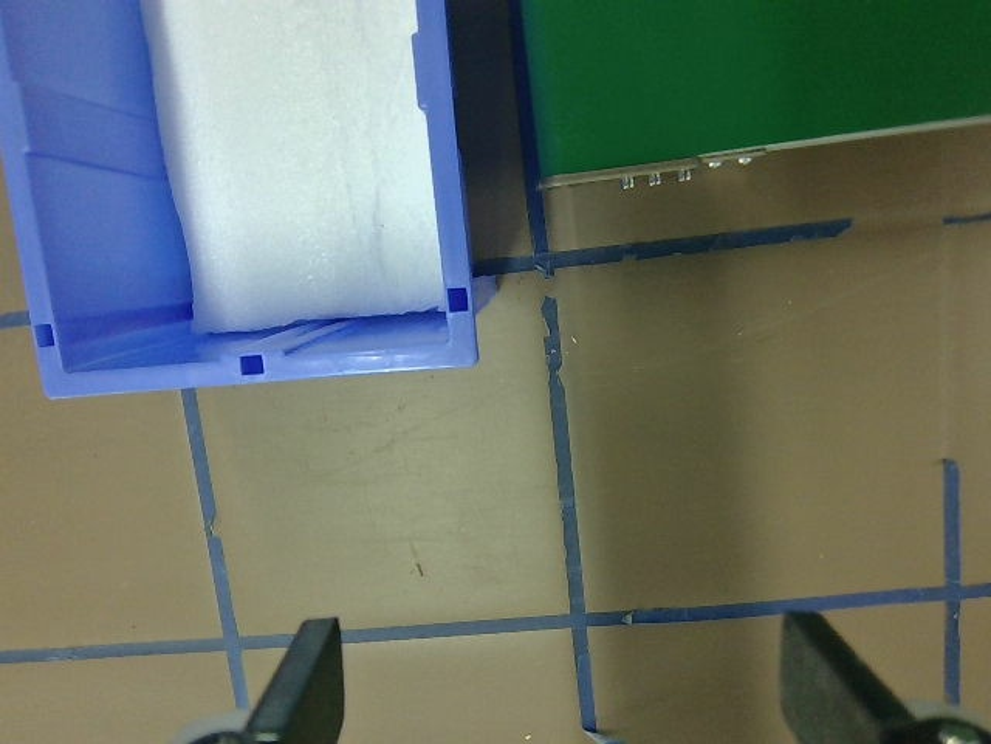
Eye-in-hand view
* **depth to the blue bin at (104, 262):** 36.0 centimetres.
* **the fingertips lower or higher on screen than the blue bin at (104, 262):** Lower.
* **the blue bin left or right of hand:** Left.
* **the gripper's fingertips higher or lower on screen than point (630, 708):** Higher.
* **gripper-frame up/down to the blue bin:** 9.0 centimetres up.
